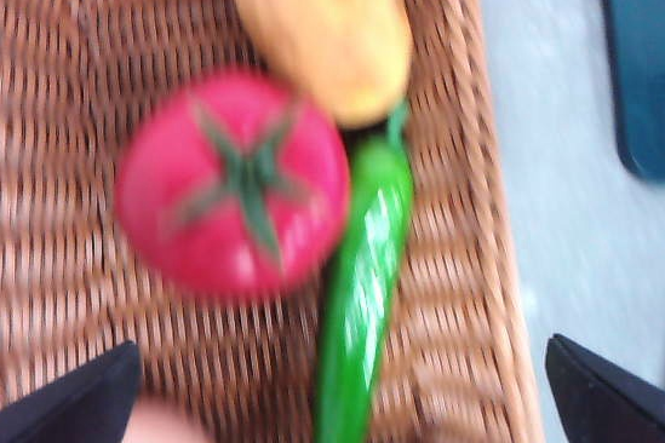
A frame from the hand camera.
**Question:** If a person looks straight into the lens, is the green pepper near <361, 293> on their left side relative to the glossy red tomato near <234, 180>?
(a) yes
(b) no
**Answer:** a

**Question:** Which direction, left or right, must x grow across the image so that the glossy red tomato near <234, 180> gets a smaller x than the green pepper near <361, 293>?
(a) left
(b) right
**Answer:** b

